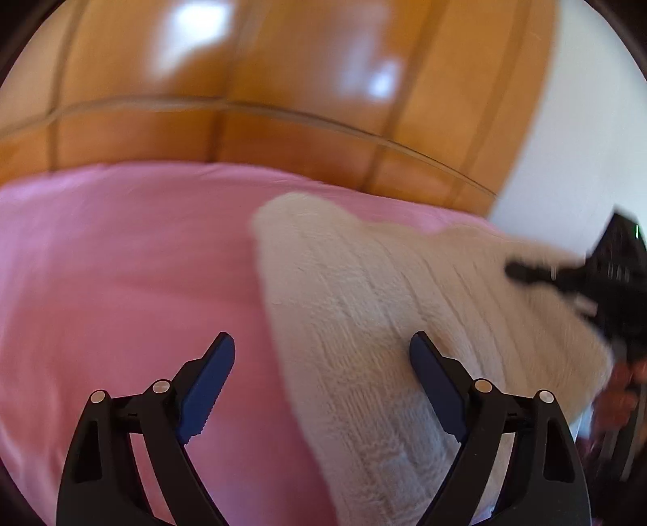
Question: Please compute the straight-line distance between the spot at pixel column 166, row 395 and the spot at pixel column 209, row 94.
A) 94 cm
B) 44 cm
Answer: B

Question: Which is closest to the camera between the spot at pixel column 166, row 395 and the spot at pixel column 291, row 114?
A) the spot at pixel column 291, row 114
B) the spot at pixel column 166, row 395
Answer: B

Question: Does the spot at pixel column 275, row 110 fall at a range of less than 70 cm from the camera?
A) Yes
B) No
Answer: A

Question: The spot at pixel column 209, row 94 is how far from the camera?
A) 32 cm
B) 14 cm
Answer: A

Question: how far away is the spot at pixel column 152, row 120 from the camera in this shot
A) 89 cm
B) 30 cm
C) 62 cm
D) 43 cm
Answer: B

